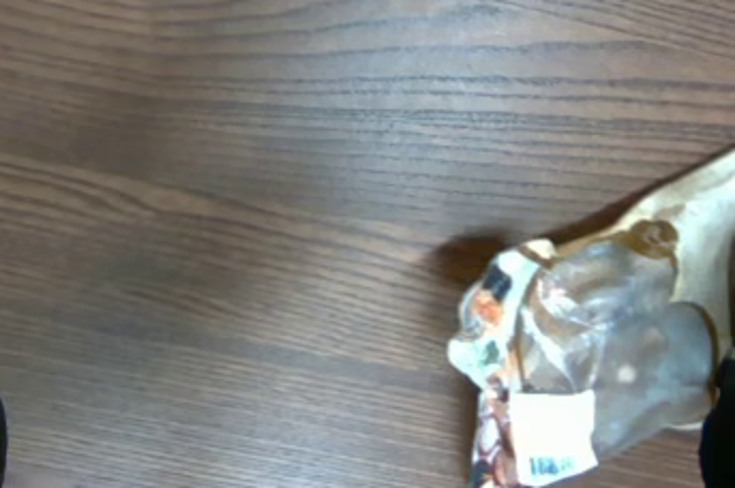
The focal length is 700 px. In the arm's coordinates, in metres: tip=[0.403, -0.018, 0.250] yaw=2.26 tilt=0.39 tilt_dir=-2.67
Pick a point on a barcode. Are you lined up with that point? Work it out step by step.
Barcode: at (547, 465)
Going straight down, the gripper lands at: (281, 202)
Gap right in the picture ≈ 0.130 m
Gap up in the picture ≈ -0.125 m
Picture right, in the arm's axes = (cos(yaw), sin(yaw)) = (cos(2.26), sin(2.26)) = (-0.636, 0.772)
Picture up, in the arm's axes = (-sin(yaw), cos(yaw)) = (-0.772, -0.636)
Move = gap right × picture right + gap up × picture up = 0.130 × (-0.636, 0.772) + (-0.125) × (-0.772, -0.636) = (0.014, 0.180) m
Target = tip + move = (0.403, -0.018) + (0.014, 0.180) = (0.417, 0.162) m
Length of the move = √(0.014² + 0.180²) = 0.181 m
Lined up (within 0.02 m)? 0.181 ≥ 0.02, so no
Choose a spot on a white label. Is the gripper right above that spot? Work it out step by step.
White label: at (551, 418)
Going straight down, the gripper lands at: (281, 202)
Gap right in the picture ≈ 0.132 m
Gap up in the picture ≈ -0.102 m
Picture right, in the arm's axes = (cos(yaw), sin(yaw)) = (cos(2.26), sin(2.26)) = (-0.636, 0.772)
Picture up, in the arm's axes = (-sin(yaw), cos(yaw)) = (-0.772, -0.636)
Move = gap right × picture right + gap up × picture up = 0.132 × (-0.636, 0.772) + (-0.102) × (-0.772, -0.636) = (-0.005, 0.167) m
Target = tip + move = (0.403, -0.018) + (-0.005, 0.167) = (0.398, 0.149) m
Length of the move = √((-0.005)² + 0.167²) = 0.167 m
Lined up (within 0.02 m)? 0.167 ≥ 0.02, so no
